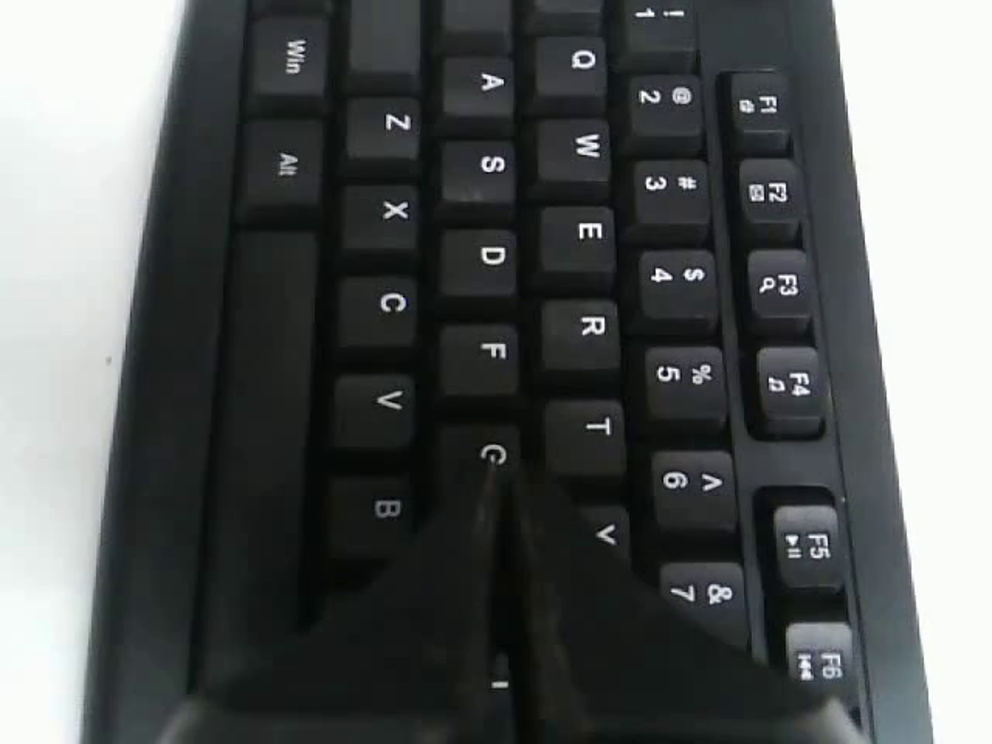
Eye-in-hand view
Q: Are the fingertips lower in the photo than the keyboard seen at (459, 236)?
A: yes
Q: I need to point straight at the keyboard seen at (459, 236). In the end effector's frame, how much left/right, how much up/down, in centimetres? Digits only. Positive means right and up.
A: (-0.8, 4.1)
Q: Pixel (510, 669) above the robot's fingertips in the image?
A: no
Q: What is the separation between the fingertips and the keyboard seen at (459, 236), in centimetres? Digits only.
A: 6.0
